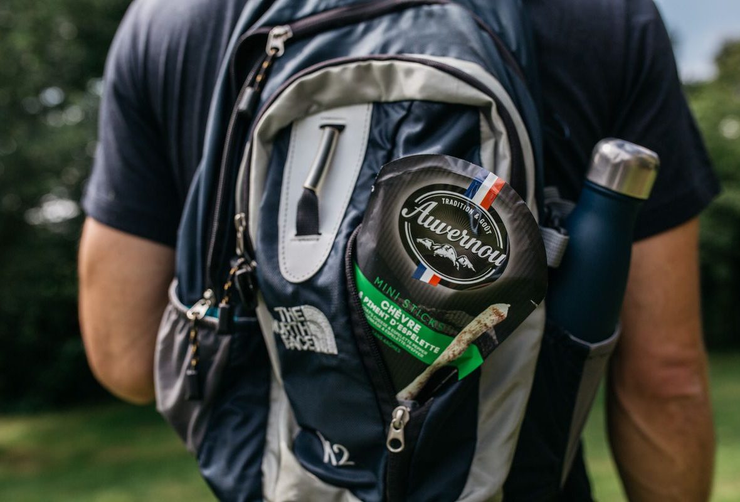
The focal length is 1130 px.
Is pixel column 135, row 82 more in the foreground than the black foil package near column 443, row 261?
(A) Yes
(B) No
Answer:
B
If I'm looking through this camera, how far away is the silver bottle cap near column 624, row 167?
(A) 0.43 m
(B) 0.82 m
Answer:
B
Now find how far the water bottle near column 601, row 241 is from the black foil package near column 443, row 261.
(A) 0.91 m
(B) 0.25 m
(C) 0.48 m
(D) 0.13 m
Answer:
D
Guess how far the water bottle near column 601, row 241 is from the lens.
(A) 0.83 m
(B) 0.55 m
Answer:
A
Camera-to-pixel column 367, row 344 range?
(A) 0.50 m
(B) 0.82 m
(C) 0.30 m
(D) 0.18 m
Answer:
B
